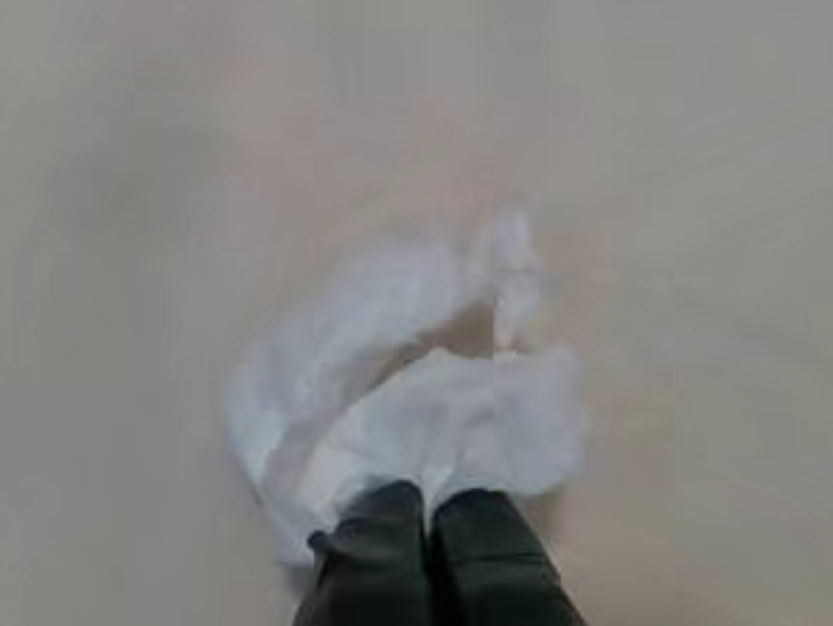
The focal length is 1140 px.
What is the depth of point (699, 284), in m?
0.128
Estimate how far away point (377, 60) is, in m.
0.163
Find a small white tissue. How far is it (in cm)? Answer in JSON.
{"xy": [323, 430], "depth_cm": 11.0}
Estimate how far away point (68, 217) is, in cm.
15.1
